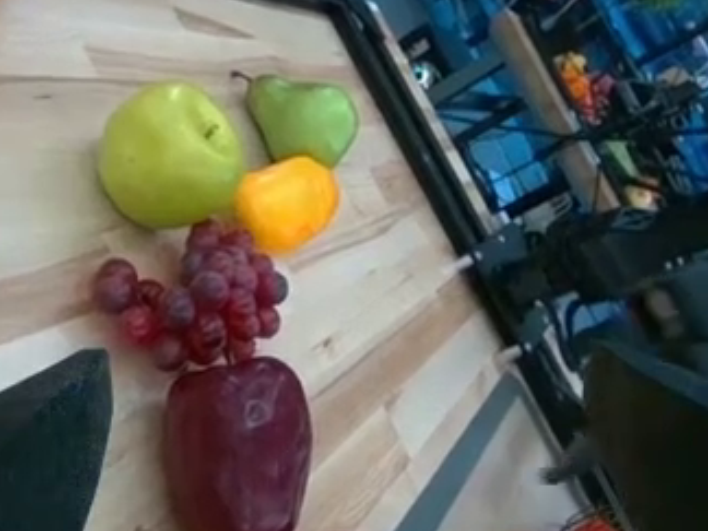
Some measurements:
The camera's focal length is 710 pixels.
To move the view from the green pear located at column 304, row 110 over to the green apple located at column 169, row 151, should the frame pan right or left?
left
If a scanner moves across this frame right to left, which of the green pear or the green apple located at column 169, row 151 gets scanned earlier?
the green pear
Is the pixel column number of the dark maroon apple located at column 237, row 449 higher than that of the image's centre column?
no
